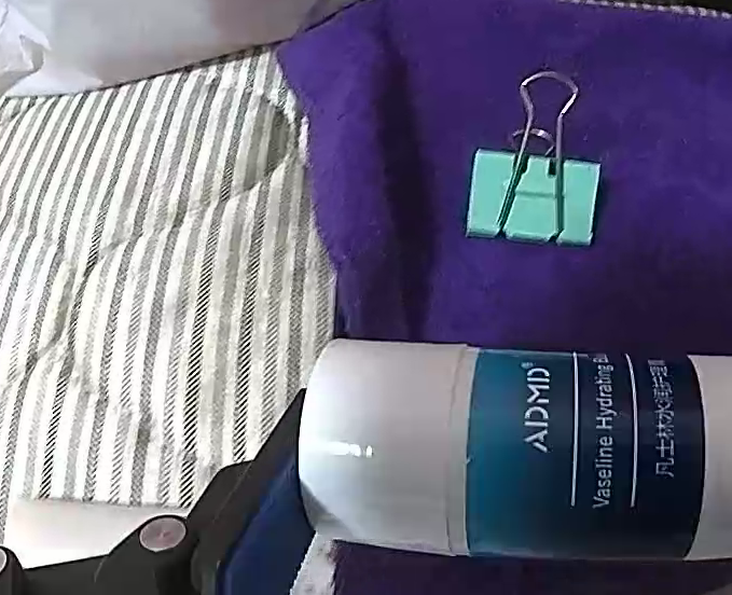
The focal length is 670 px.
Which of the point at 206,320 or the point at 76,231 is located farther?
the point at 76,231

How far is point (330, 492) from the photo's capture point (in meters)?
0.096

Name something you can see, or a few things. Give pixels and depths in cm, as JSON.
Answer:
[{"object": "lotion tube", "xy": [543, 455], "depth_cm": 8.7}]

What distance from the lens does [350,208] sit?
7.30 inches

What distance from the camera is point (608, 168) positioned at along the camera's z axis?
0.745 feet

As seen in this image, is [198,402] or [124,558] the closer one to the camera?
[124,558]

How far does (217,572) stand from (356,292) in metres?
0.104

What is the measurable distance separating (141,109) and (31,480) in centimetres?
15.7

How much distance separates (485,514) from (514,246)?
135 millimetres

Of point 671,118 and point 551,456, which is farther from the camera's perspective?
point 671,118

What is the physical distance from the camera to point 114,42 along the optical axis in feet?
0.809

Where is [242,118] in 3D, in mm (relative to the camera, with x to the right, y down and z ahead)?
(-53, -71, 261)

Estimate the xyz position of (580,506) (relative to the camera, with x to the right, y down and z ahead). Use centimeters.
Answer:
(2.8, 3.0, 8.6)

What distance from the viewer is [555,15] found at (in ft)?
0.764

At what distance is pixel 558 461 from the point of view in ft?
0.284

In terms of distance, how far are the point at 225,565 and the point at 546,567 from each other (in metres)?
0.109

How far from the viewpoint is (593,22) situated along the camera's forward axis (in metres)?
0.232

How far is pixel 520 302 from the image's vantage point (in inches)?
7.90
